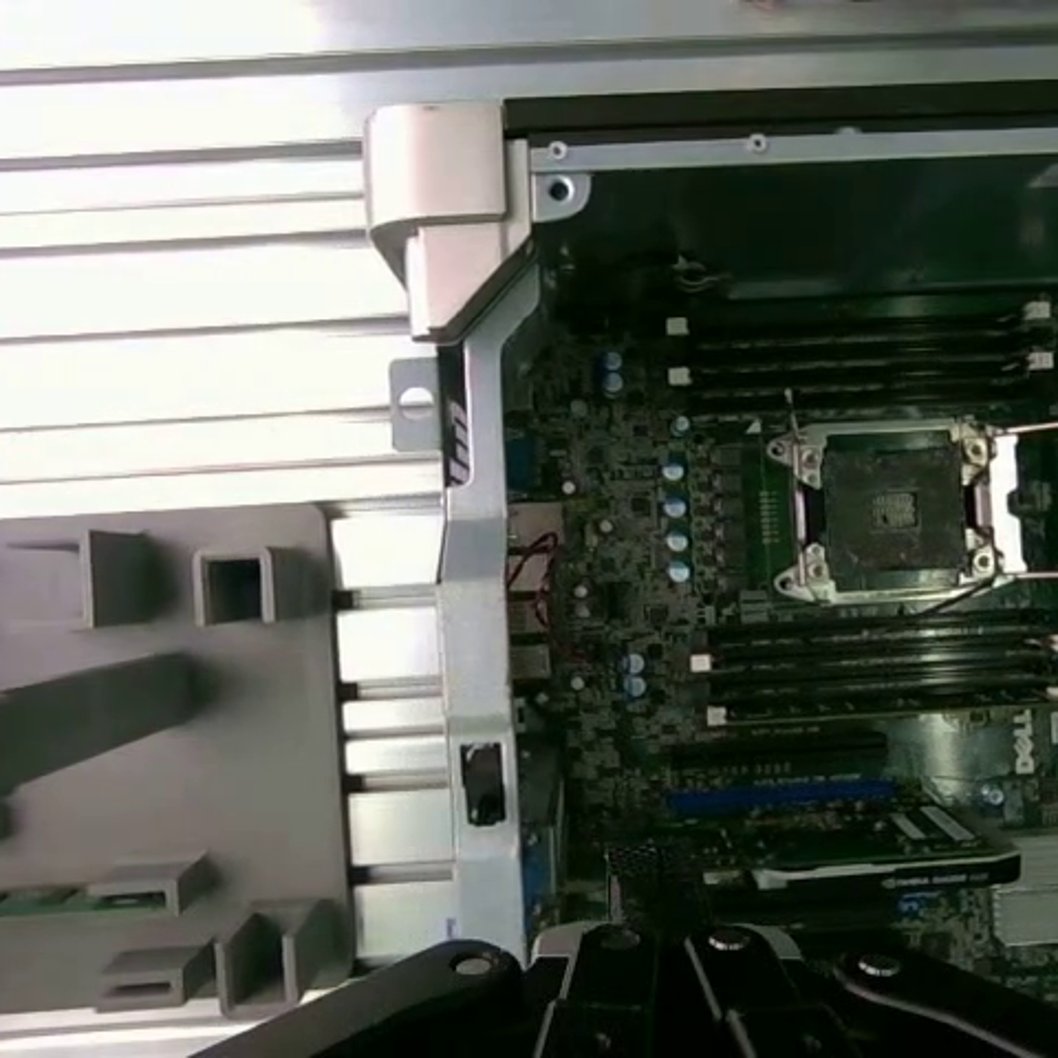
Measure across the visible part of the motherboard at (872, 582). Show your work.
Physical size ≈ 25.9 cm
Edges: (868, 303), (877, 926)
Size in the image = sqrt((877 - 868)^2 + (926 - 303)^2) = 623 px
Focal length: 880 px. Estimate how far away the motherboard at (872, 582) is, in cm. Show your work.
Distance from the camera = focal length * physical size / size in the image = 880 * 25.9 / 623 = 36.6 cm
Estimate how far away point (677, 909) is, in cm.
13.6
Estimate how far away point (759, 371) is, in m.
0.36
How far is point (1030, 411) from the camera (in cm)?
36.7
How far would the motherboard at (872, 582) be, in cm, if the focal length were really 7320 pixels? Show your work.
Distance from the camera = focal length * physical size / size in the image = 7320 * 25.9 / 623 = 304.3 cm
